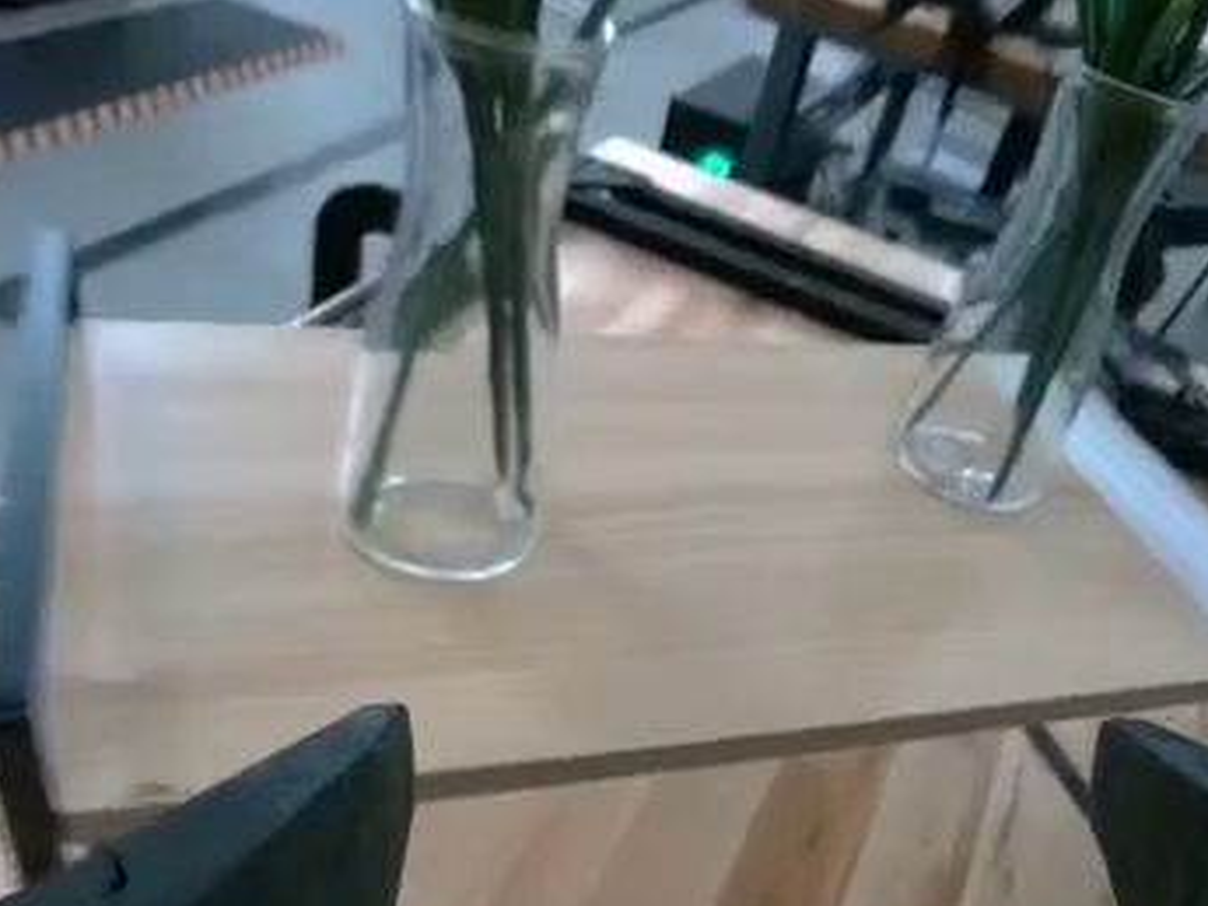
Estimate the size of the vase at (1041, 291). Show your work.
Physical size ≈ 14.4 cm
Opposite edges: (956, 500), (1125, 86)
Size in pixels = sqrt((1125 - 956)^2 + (500 - 86)^2) = 447 px
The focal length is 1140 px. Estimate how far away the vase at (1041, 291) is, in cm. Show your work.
Distance from the camera = focal length * physical size / size in pixels = 1140 * 14.4 / 447 = 36.7 cm
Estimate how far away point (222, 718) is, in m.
0.26
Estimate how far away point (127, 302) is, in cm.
212.2
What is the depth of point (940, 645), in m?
0.34
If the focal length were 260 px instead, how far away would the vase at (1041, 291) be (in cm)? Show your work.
Distance from the camera = focal length * physical size / size in pixels = 260 * 14.4 / 447 = 8.4 cm
